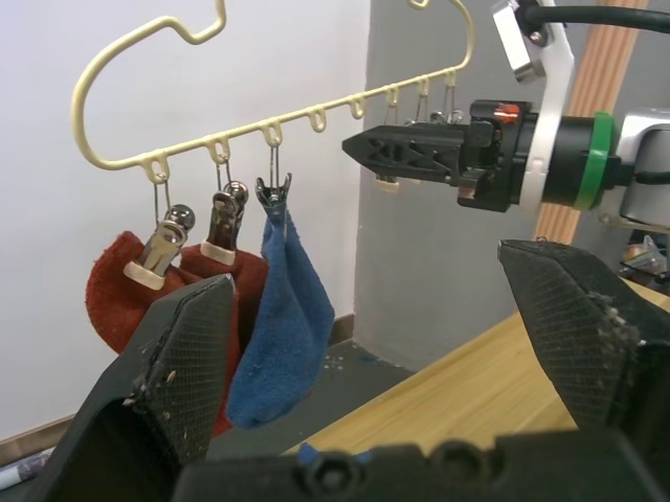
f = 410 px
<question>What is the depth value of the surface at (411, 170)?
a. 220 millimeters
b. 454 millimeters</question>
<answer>a</answer>
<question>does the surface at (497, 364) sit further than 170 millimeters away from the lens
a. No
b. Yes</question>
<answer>b</answer>
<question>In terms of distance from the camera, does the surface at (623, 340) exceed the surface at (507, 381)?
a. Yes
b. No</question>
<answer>b</answer>
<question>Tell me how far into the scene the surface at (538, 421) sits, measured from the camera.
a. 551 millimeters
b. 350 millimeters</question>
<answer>b</answer>
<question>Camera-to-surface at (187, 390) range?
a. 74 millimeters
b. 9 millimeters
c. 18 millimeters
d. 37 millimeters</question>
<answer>a</answer>
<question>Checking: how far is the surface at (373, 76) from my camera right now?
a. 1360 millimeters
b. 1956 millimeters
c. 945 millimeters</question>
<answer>c</answer>
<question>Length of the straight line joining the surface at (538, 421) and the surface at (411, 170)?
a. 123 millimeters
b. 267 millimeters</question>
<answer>b</answer>
